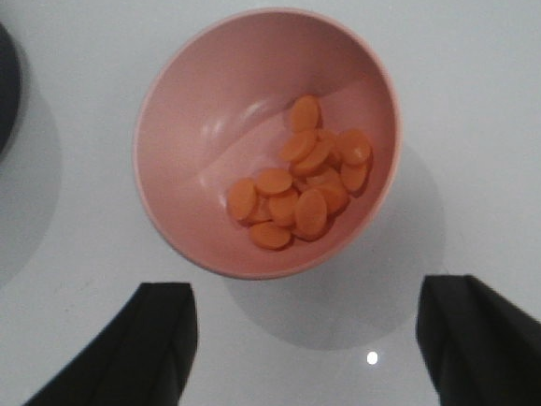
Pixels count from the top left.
Prompt: What's the minimum gripper opening that fits around the pink bowl (metres)? Digits only.
Response: 0.133

Prompt: How far off is the pink bowl from whoever took this picture (metres)? Digits only.
Response: 0.278

